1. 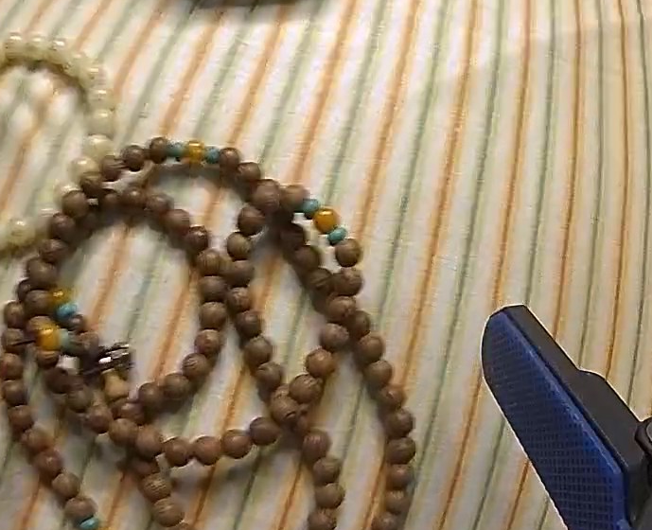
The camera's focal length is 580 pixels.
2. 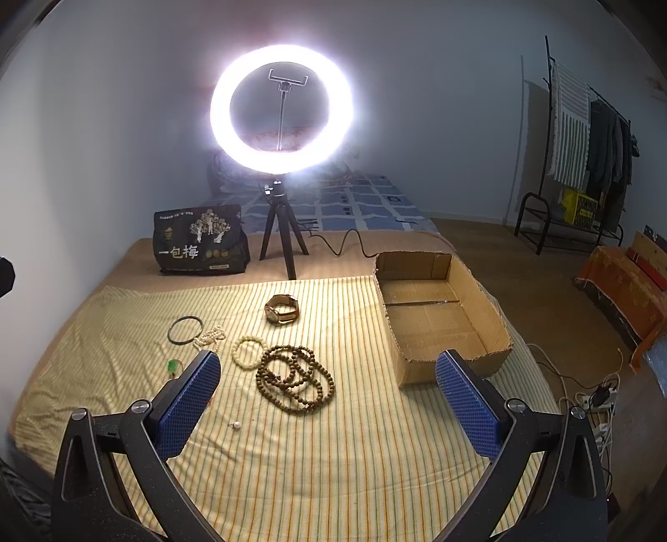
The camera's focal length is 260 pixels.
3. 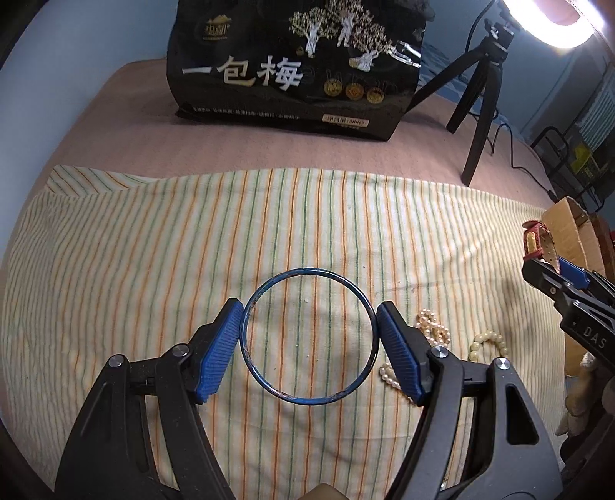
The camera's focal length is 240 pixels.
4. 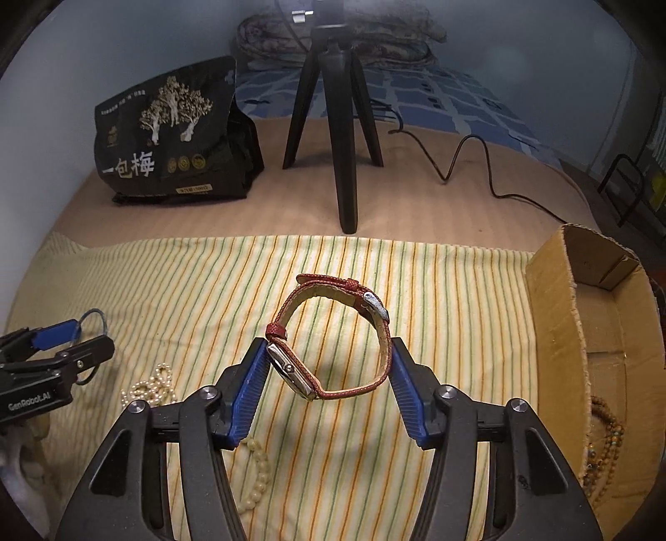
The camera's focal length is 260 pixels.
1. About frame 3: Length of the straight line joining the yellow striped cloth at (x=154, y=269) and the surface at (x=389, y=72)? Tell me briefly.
Around 24.8 cm.
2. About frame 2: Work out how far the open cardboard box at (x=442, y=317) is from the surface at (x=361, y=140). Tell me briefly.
Roughly 151.0 cm in a straight line.
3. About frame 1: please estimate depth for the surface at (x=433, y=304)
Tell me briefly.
Looks like 14.4 cm.
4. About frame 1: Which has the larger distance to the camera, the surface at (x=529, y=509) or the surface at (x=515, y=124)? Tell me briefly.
That's the surface at (x=515, y=124).
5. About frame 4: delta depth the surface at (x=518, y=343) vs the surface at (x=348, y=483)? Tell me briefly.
by 3.8 cm
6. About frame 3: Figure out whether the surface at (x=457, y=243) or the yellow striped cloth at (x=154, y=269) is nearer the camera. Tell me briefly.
That's the yellow striped cloth at (x=154, y=269).
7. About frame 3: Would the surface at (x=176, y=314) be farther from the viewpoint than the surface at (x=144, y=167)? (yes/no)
No
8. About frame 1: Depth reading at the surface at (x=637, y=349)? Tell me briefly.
Close to 14.6 cm.
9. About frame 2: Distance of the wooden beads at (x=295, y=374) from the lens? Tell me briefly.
Approximately 32.8 cm.
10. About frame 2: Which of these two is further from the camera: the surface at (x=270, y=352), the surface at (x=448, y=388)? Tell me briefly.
The surface at (x=270, y=352) is the more distant one.
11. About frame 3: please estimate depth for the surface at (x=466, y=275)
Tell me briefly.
Looks like 16.7 cm.
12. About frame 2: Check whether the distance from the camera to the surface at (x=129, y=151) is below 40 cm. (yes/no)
No
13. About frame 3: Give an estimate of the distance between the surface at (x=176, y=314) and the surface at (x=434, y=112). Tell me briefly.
I get 42.3 cm.
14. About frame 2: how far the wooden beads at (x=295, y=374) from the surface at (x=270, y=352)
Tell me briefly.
Roughly 5.1 cm.
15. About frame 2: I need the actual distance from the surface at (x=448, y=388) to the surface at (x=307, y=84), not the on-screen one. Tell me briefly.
Approximately 49.7 cm.
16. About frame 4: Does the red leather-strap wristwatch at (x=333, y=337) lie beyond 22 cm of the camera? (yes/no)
No
